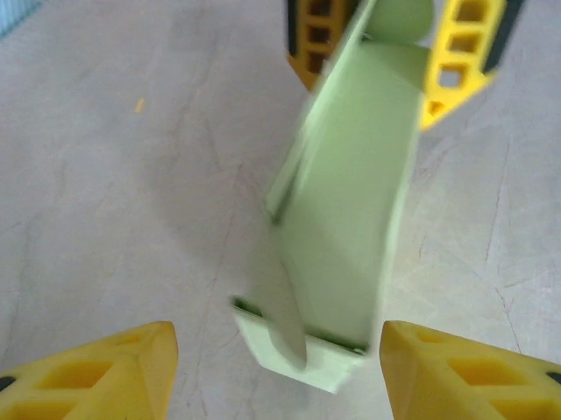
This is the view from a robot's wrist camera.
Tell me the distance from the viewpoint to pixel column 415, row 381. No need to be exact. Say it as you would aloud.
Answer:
Three inches
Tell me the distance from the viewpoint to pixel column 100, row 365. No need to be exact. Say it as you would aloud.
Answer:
Three inches
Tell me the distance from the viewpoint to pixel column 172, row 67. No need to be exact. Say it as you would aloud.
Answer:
Fourteen inches
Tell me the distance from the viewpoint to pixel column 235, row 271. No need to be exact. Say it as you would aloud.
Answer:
Nine inches
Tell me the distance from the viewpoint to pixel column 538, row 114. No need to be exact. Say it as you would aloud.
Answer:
Ten inches
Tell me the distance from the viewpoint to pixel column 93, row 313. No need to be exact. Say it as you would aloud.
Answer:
Nine inches
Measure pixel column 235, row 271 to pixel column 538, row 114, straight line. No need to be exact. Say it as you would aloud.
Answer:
Ten inches
